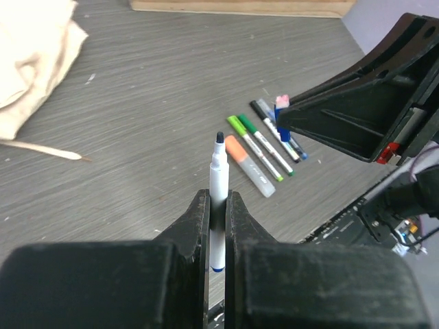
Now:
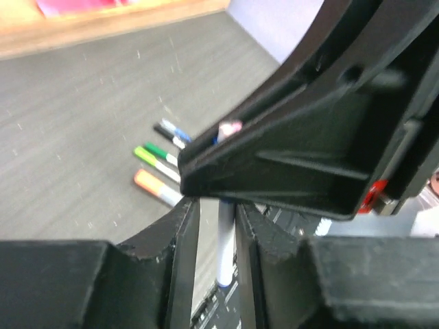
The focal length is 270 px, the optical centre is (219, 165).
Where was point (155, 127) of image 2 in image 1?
[251, 104]
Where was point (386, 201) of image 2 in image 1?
moved
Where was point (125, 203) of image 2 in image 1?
[208, 160]
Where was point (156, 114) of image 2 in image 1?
[254, 92]
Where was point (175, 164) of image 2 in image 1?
[260, 142]
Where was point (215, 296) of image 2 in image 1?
hidden
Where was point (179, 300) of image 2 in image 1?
on the gripper
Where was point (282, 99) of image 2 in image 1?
moved
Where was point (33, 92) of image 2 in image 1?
[159, 42]
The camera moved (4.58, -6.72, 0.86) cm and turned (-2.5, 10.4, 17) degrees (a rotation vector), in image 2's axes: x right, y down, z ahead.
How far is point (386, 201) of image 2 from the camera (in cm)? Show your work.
Same point in image 1: it moved, so can't triangulate
Estimated depth ~ 11.9 cm
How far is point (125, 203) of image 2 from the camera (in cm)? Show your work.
Same point in image 1: (208, 160)
Lens distortion: small
Without the rotation = (208, 160) rotated by (2.5, -10.4, -17) degrees = (156, 159)
Disparity in y = 159 - 203 = -44 px
Pixels from centre = 159 - 165 = -6 px
Depth = (focal length * move down - pixels from centre * move ahead) / disparity = (270 * (-6.72) - (-6) * 0.86) / (-44) = (-1814.4 - (-5.16)) / (-44) = -1809.24 / (-44) = 41.1 cm
